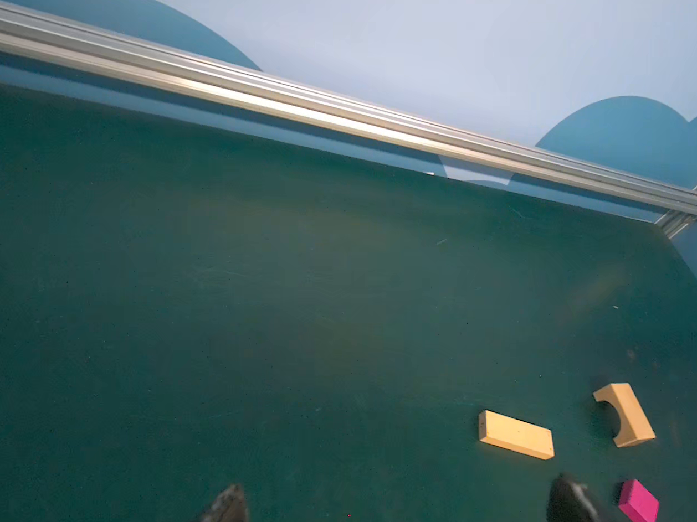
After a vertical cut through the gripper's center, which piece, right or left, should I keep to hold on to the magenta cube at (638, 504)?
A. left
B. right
B. right
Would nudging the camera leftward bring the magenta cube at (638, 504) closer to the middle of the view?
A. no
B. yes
A. no
